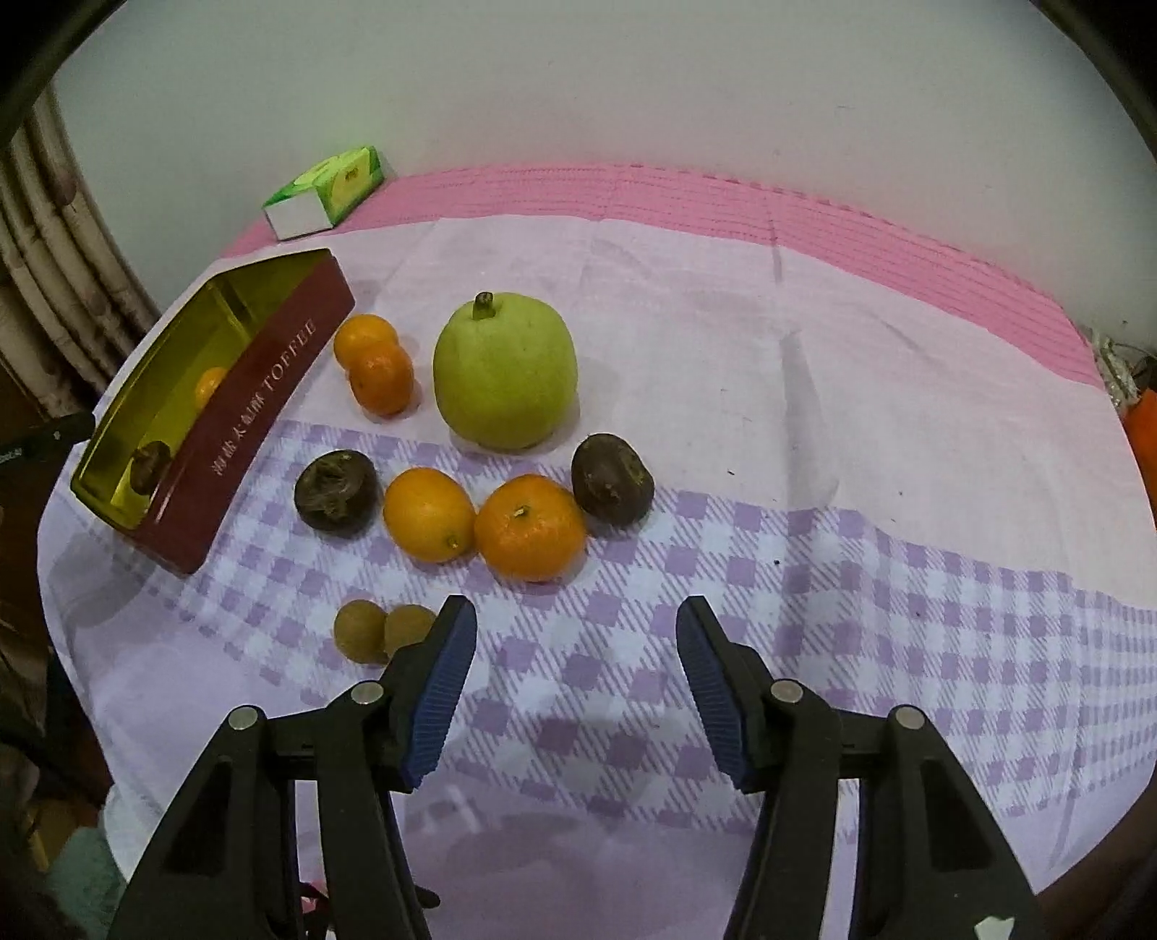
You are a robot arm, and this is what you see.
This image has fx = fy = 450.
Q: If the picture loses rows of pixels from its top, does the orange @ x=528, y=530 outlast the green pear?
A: yes
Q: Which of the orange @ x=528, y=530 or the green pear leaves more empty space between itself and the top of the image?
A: the orange
